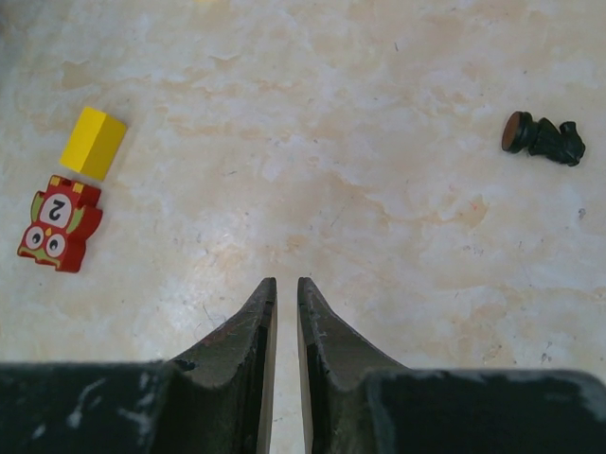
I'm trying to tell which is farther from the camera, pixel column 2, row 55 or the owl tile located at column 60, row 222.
pixel column 2, row 55
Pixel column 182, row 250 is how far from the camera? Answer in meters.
0.297
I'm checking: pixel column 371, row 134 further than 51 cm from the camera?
no
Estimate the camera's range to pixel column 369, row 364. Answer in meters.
0.075
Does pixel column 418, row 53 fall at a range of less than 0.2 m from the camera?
no
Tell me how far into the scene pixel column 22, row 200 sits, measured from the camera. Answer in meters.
0.350
